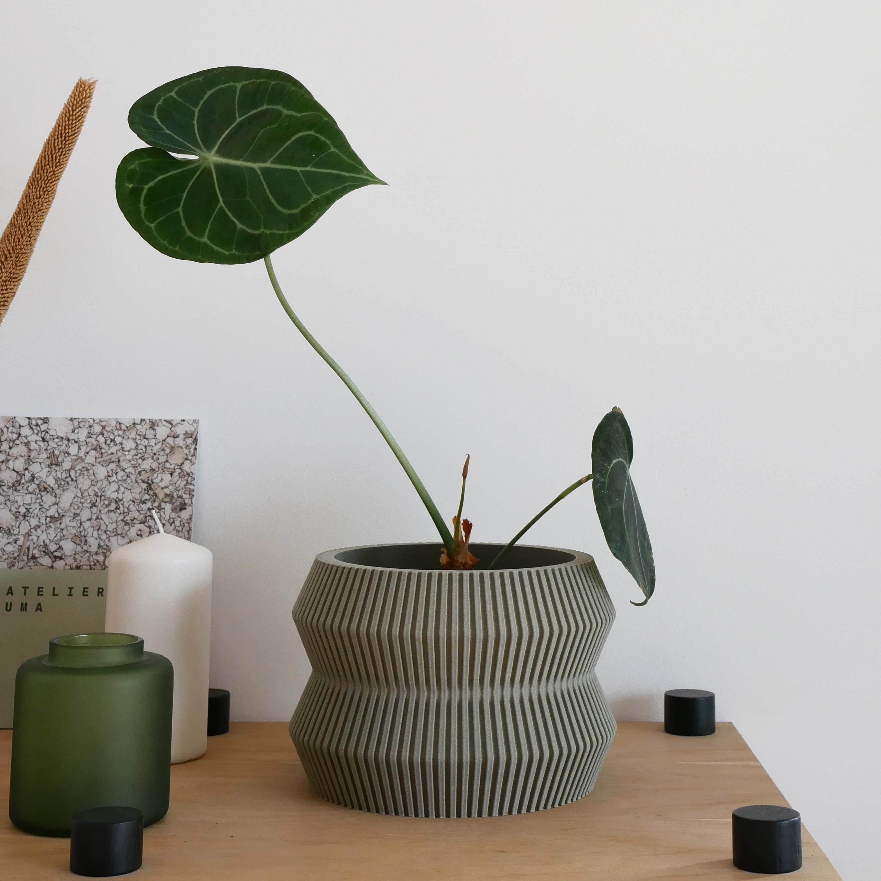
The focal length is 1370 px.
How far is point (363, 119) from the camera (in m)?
0.93
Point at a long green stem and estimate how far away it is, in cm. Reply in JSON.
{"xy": [369, 413], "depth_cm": 75.4}
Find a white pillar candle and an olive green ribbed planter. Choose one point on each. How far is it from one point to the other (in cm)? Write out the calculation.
White pillar candle: pixel (167, 623), depth ~ 80.8 cm
Olive green ribbed planter: pixel (452, 681), depth ~ 71.7 cm
Offset across the image ~ 16.8 cm
Depth offset = 80.8 - 71.7 = 9.1 cm
Straight-line distance = sqrt(offset across the image**2 + depth offset**2) = sqrt(16.8**2 + 9.1**2) = 19.1 cm
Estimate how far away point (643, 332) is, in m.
0.93
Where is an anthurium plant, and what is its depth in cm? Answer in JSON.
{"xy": [266, 199], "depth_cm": 72.7}
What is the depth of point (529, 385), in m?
0.93
